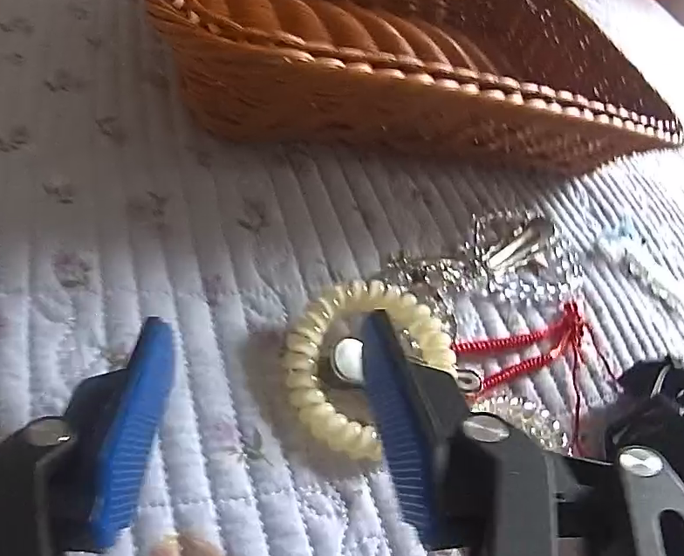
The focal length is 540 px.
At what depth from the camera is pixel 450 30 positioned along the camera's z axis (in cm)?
32.8

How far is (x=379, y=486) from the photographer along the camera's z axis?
0.149 meters

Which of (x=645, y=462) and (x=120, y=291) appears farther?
(x=120, y=291)

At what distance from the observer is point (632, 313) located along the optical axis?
237 millimetres

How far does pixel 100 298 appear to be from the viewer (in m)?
0.148

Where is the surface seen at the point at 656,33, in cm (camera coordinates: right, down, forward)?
(59.1, -40.8, 78.2)

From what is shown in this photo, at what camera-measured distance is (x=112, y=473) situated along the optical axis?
0.071 metres

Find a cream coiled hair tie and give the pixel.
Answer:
(323, 396)

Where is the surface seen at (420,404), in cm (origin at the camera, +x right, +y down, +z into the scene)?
(1.4, 2.2, 8.9)

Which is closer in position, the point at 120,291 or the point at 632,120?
the point at 120,291

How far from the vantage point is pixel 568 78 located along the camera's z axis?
31.6 cm

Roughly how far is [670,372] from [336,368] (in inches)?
5.42

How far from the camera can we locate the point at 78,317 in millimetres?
141

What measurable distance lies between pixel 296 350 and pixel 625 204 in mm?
247

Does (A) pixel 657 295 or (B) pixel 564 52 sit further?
(B) pixel 564 52

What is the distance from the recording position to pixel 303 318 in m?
0.161

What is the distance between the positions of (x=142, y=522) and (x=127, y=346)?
5.1 centimetres

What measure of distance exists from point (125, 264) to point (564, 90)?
0.293 meters
